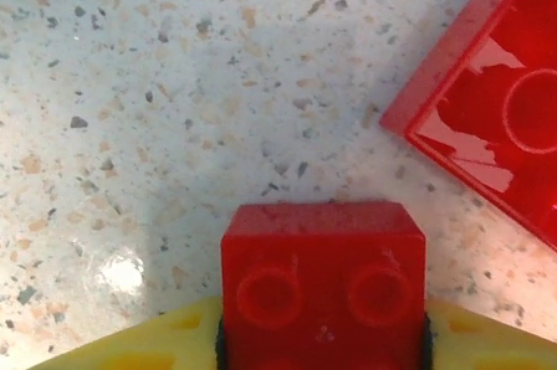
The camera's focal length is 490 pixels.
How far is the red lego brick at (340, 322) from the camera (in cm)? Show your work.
Real size ≈ 3.1 cm
Edges: (224, 325), (423, 320)
Size in the image = √((423 − 224)² + (325 − 320)²) = 199 px
Distance from the camera = focal length × real size / size in the image = 490 × 3.1 / 199 = 7.6 cm
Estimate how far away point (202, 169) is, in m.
0.09
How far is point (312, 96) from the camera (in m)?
0.09
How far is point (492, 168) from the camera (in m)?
0.07
